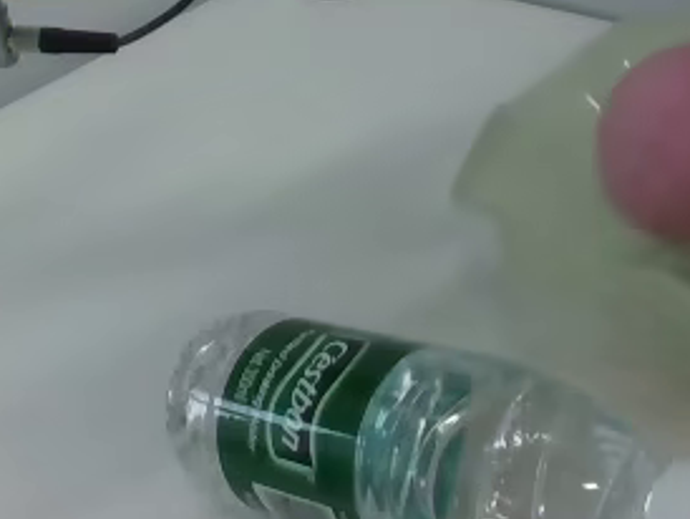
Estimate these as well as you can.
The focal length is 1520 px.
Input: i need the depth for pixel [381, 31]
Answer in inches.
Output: 31.6 in.
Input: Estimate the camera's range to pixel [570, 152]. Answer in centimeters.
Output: Its depth is about 54.3 cm.
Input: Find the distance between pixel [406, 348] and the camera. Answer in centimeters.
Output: Approximately 43.0 cm.
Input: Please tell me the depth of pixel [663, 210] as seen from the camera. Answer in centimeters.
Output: Roughly 46.7 cm from the viewpoint.
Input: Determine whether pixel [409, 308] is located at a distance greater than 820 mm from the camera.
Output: no
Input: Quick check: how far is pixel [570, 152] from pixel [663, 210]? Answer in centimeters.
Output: My estimate is 8.2 cm.
